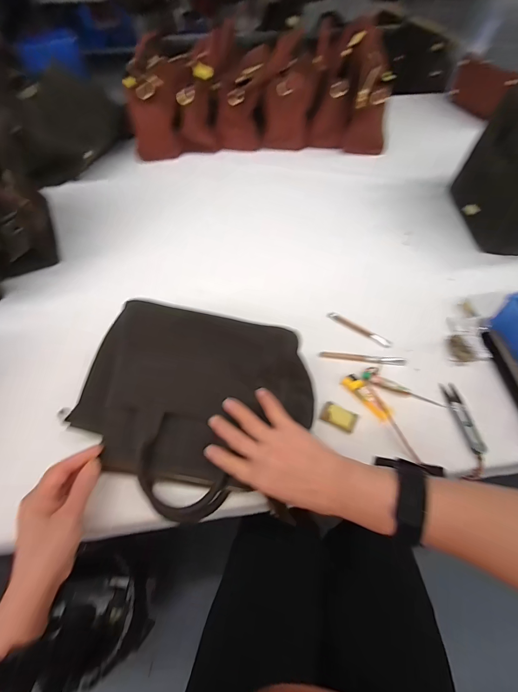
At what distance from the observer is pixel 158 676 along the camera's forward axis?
0.85 meters

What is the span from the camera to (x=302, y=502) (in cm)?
29.1

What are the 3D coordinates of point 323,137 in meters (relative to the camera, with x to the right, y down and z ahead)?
(0.175, -0.571, 0.828)

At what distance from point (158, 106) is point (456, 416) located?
0.92 m

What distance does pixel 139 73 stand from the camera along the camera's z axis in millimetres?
700

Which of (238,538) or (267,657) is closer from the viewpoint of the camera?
(267,657)

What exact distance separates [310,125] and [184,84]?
332 mm

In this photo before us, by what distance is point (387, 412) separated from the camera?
16.33 inches

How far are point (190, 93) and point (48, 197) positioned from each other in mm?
420

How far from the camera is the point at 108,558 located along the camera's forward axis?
0.77m

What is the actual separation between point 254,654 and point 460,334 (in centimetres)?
60.3

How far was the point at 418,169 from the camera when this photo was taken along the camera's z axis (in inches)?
30.01

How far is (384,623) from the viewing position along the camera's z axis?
0.46 metres

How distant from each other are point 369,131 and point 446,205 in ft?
0.97

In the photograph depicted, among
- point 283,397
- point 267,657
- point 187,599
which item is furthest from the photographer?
point 187,599

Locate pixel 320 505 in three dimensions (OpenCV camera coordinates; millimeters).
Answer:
(57, 149, 283)

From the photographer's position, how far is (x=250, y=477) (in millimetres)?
321

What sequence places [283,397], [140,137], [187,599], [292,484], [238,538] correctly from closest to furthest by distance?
[292,484] < [283,397] < [238,538] < [140,137] < [187,599]

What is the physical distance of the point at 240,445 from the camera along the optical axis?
33.6 cm

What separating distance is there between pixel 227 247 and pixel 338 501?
70.9cm

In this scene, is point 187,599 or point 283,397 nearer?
point 283,397

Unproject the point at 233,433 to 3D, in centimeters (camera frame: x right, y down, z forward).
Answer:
(-2.9, 10.0, 34.7)

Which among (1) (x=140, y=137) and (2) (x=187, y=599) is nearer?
(1) (x=140, y=137)
